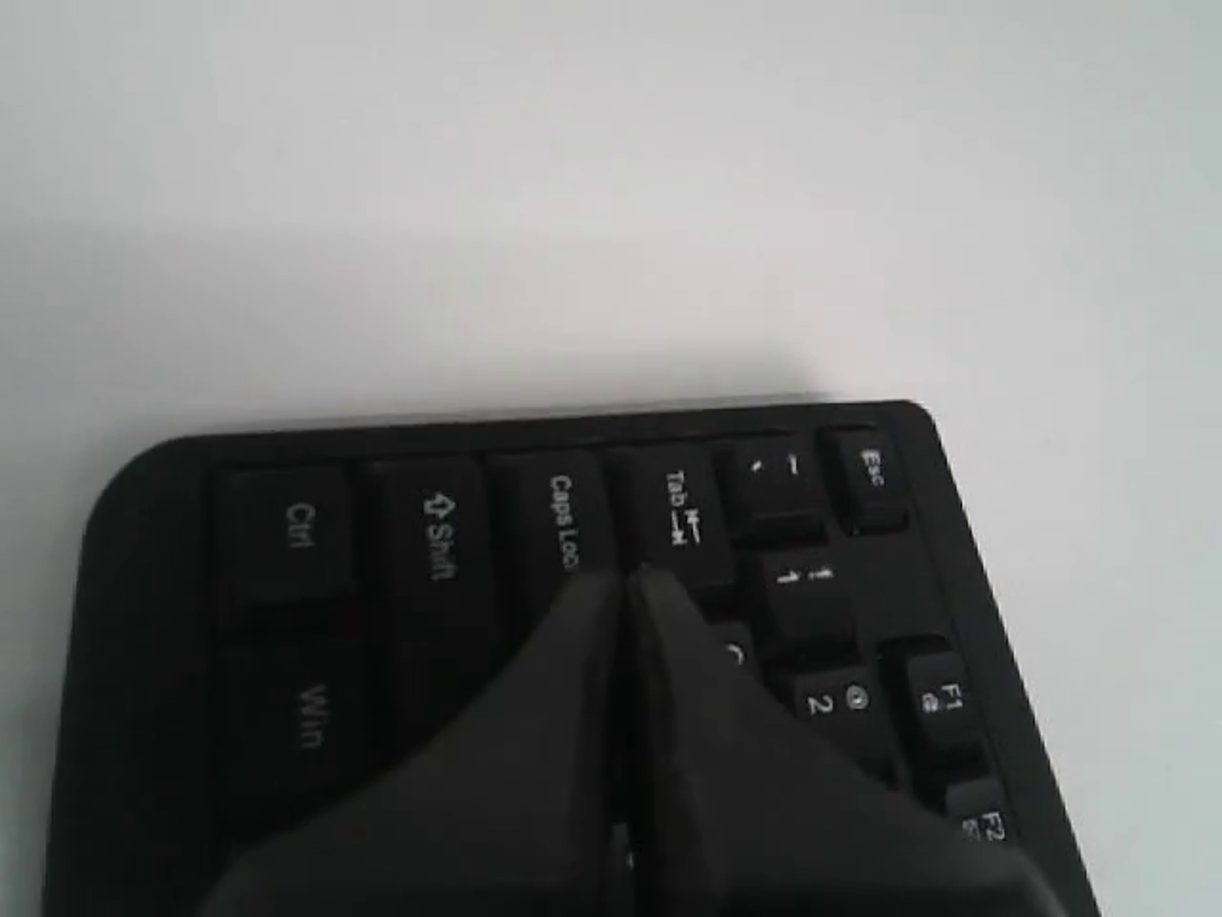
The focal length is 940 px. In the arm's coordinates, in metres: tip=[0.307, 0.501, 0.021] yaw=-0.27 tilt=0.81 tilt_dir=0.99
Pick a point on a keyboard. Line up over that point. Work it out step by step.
Keyboard: pixel (298, 600)
Spot straight below the gripper: (547, 711)
Gap right in the image ≈ -0.040 m
Gap up in the image ≈ 0.010 m
Image right, in the arm's axes = (cos(yaw), sin(yaw)) = (cos(-0.27), sin(-0.27)) = (0.964, -0.267)
Image up, in the arm's axes = (-sin(yaw), cos(yaw)) = (0.267, 0.964)
Move = gap right * image right + gap up * image up = -0.040 * (0.964, -0.267) + 0.010 * (0.267, 0.964) = (-0.036, 0.020) m
New position = tip + move = (0.307, 0.501) + (-0.036, 0.020) = (0.271, 0.521) m
Distance to move = sqrt((-0.036)^2 + 0.020^2) = 0.041 m
Lined up already (within 0.02 m)? 0.041 >= 0.02, so no
